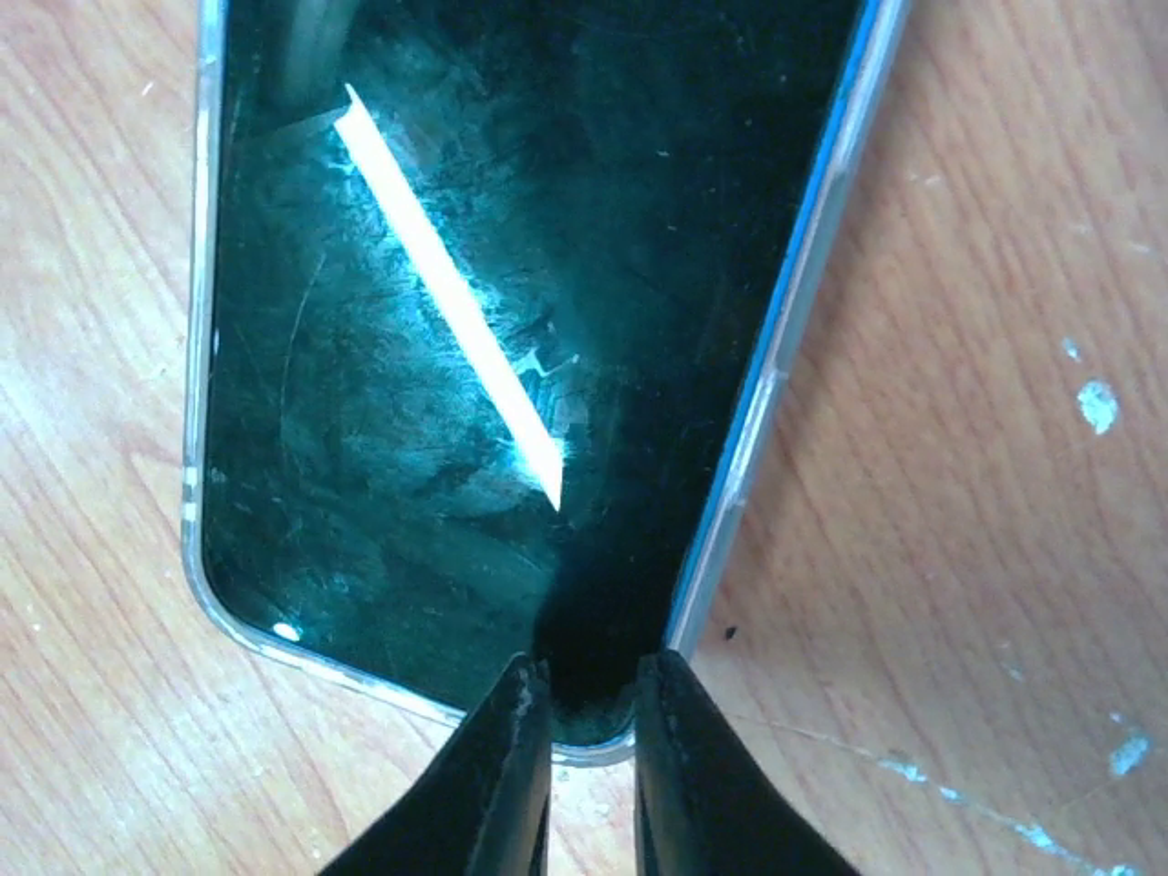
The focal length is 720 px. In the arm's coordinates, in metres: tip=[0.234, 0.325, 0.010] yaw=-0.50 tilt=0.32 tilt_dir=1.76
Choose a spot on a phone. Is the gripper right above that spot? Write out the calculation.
Phone: pixel (513, 238)
Where the gripper would land: (600, 662)
Offset right in the picture ≈ -0.011 m
Offset up in the picture ≈ 0.057 m
Picture right, in the arm's axes = (cos(yaw), sin(yaw)) = (cos(-0.50), sin(-0.50)) = (0.878, -0.479)
Picture up, in the arm's axes = (-sin(yaw), cos(yaw)) = (0.479, 0.878)
Move = offset right × picture right + offset up × picture up = -0.011 × (0.878, -0.479) + 0.057 × (0.479, 0.878) = (0.018, 0.055) m
Goal = tip + move = (0.234, 0.325) + (0.018, 0.055) = (0.252, 0.380) m
Length of the move = √(0.018² + 0.055²) = 0.058 m
Lined up (within 0.02 m)? 0.058 ≥ 0.02, so no
